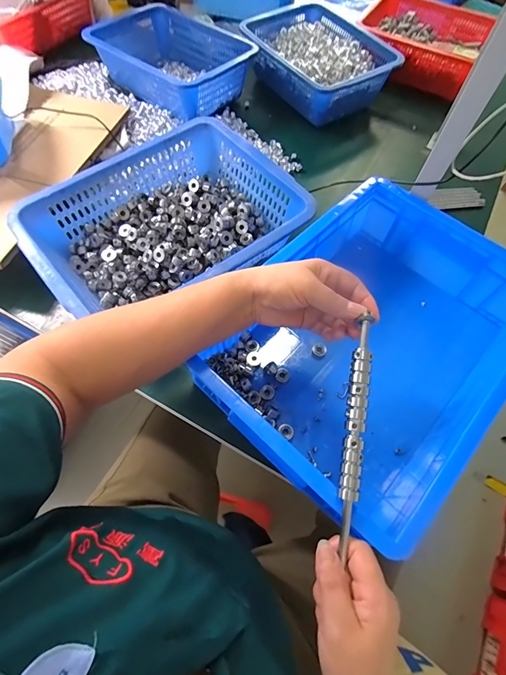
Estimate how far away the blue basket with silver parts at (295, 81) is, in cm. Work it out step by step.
Opposite edges: (253, 17), (367, 107)
True size ≈ 32.2 cm
Size in pixels = sqrt((367 - 253)^2 + (107 - 17)^2) = 145 px
Focal length ≈ 340 px
Depth = focal length * true size / size in pixels = 340 * 32.2 / 145 = 75.5 cm
